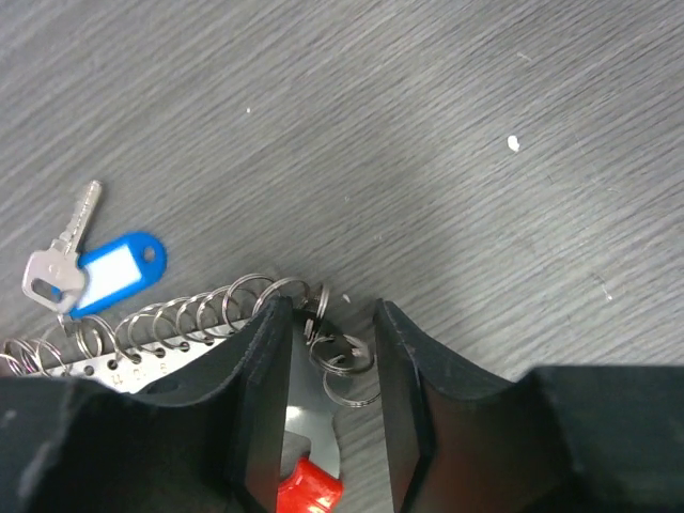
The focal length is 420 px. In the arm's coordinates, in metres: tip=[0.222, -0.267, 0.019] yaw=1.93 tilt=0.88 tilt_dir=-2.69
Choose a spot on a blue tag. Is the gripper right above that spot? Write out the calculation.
Blue tag: at (129, 264)
Where the gripper would land: (335, 308)
Error right in the image ≈ -0.079 m
Error up in the image ≈ 0.017 m
Image right, in the arm's axes = (cos(yaw), sin(yaw)) = (cos(1.93), sin(1.93)) = (-0.352, 0.936)
Image up, in the arm's axes = (-sin(yaw), cos(yaw)) = (-0.936, -0.352)
Move = error right × image right + error up × image up = -0.079 × (-0.352, 0.936) + 0.017 × (-0.936, -0.352) = (0.012, -0.080) m
New position = tip + move = (0.222, -0.267) + (0.012, -0.080) = (0.234, -0.347) m
Length of the move = √(0.012² + (-0.080)²) = 0.081 m
Lined up (within 0.02 m)? 0.081 ≥ 0.02, so no
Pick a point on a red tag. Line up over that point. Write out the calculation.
Red tag: at (310, 491)
Where the gripper would land: (335, 308)
Error right in the image ≈ -0.010 m
Error up in the image ≈ -0.069 m
Image right, in the arm's axes = (cos(yaw), sin(yaw)) = (cos(1.93), sin(1.93)) = (-0.352, 0.936)
Image up, in the arm's axes = (-sin(yaw), cos(yaw)) = (-0.936, -0.352)
Move = error right × image right + error up × image up = -0.010 × (-0.352, 0.936) + (-0.069) × (-0.936, -0.352) = (0.068, 0.015) m
New position = tip + move = (0.222, -0.267) + (0.068, 0.015) = (0.290, -0.252) m
Length of the move = √(0.068² + 0.015²) = 0.070 m
Lined up to begin with (within 0.02 m)? 0.070 ≥ 0.02, so no
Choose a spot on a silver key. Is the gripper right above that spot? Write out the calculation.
Silver key: at (53, 282)
Where the gripper would land: (335, 308)
Error right in the image ≈ -0.113 m
Error up in the image ≈ 0.009 m
Image right, in the arm's axes = (cos(yaw), sin(yaw)) = (cos(1.93), sin(1.93)) = (-0.352, 0.936)
Image up, in the arm's axes = (-sin(yaw), cos(yaw)) = (-0.936, -0.352)
Move = error right × image right + error up × image up = -0.113 × (-0.352, 0.936) + 0.009 × (-0.936, -0.352) = (0.031, -0.109) m
New position = tip + move = (0.222, -0.267) + (0.031, -0.109) = (0.253, -0.376) m
Length of the move = √(0.031² + (-0.109)²) = 0.113 m
Lined up (within 0.02 m)? 0.113 ≥ 0.02, so no
